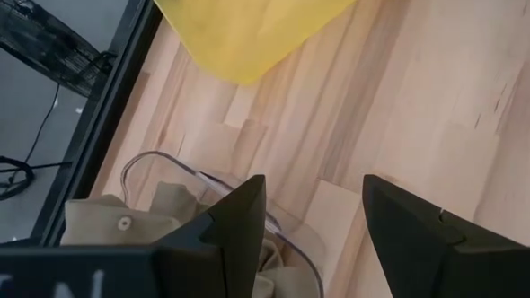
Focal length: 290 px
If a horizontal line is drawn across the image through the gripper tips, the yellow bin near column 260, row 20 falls above it.
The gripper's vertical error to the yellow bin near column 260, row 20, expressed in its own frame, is 70 mm up.
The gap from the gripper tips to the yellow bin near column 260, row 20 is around 264 mm.
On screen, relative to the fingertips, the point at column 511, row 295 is lower.
